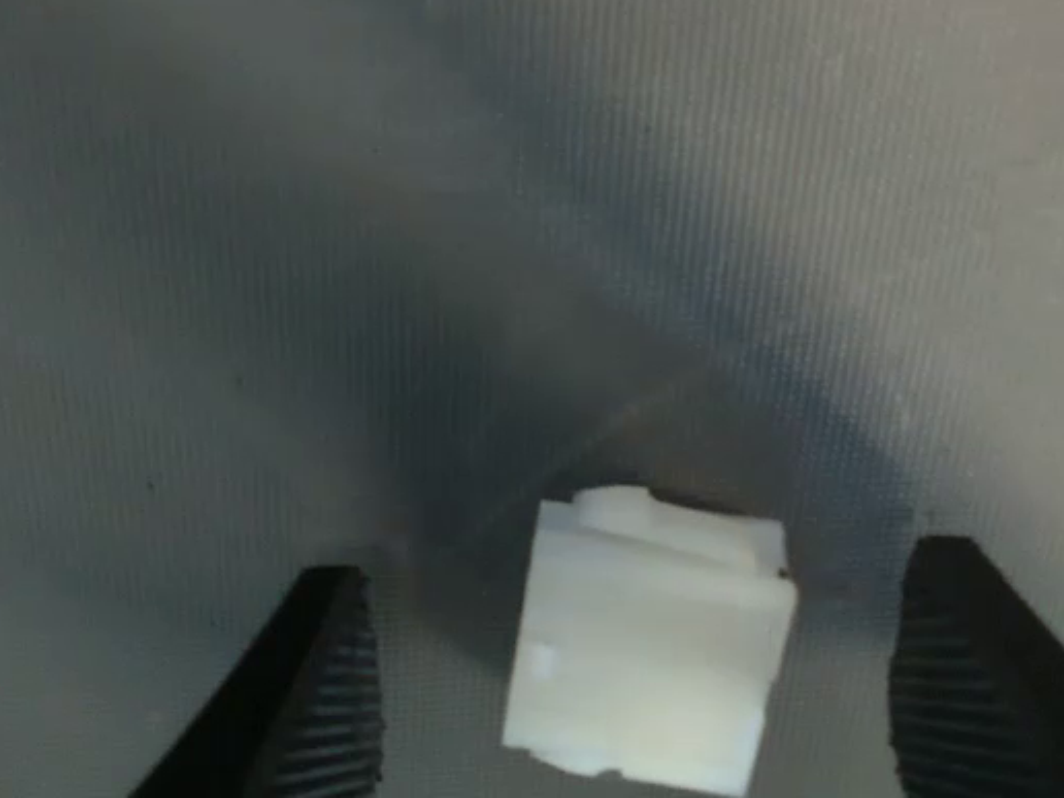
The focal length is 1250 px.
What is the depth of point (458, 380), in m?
0.121
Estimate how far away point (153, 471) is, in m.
0.125
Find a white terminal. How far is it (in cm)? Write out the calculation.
Location: (658, 607)
Opposite edges: (523, 617), (779, 659)
Span in pixels = √((779 − 523)² + (659 − 617)²) = 259 px
True span ≈ 2.4 cm
Distance from the camera = focal length × true span / span in pixels = 1250 × 2.4 / 259 = 11.6 cm
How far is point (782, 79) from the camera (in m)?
0.108
